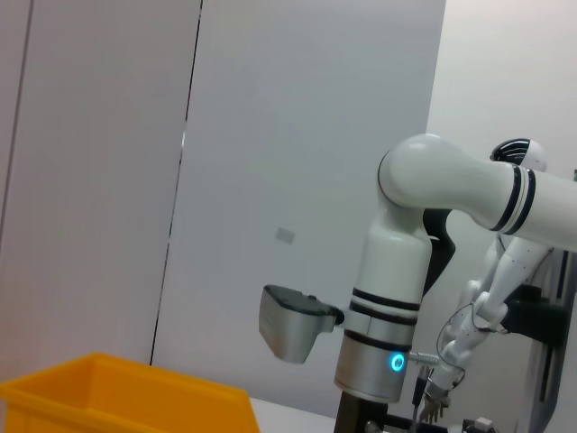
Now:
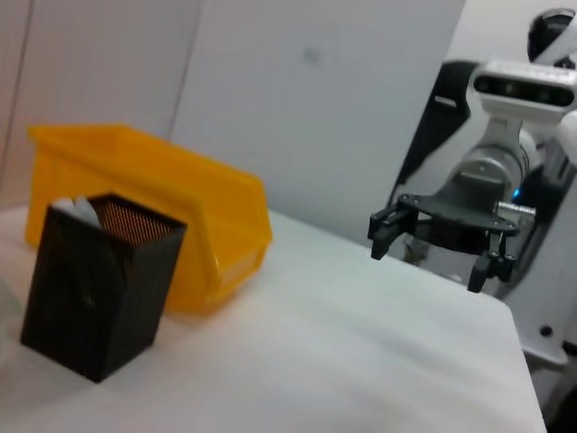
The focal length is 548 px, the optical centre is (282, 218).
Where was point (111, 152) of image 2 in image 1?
[89, 384]
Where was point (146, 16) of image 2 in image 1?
[119, 233]
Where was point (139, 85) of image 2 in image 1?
[118, 297]
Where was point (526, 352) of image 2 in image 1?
out of view
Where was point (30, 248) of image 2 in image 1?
out of view
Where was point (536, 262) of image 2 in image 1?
[560, 390]
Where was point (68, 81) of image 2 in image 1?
[43, 316]
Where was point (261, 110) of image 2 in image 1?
[244, 295]
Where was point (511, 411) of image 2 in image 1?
out of view
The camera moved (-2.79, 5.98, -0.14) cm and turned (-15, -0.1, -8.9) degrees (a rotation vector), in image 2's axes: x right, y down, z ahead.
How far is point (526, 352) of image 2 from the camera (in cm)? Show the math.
In image 1: out of view, so can't triangulate
Estimated depth: about 205.7 cm
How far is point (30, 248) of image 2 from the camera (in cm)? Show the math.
In image 1: out of view, so can't triangulate
Estimated depth: about 54.3 cm
